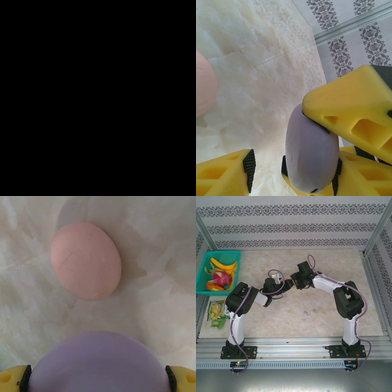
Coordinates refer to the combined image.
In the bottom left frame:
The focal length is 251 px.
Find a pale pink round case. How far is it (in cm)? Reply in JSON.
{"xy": [85, 259], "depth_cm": 13.9}
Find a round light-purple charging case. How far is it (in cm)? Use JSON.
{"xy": [99, 382], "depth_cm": 7.2}
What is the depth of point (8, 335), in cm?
33.1
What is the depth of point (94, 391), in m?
0.072
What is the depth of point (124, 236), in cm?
14.0
